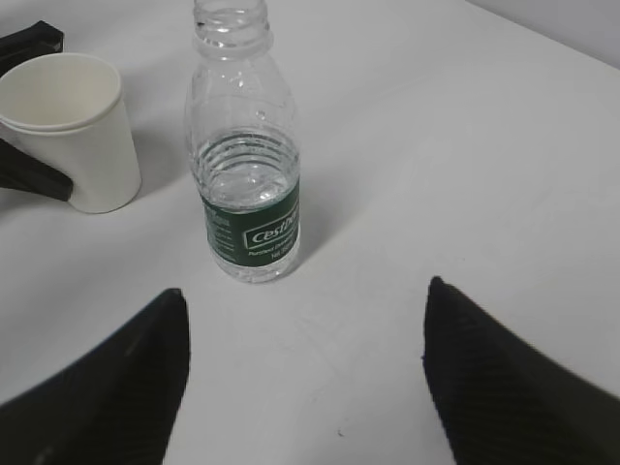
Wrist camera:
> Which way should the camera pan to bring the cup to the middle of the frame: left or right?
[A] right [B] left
B
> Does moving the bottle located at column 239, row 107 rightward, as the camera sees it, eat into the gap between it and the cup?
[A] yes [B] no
B
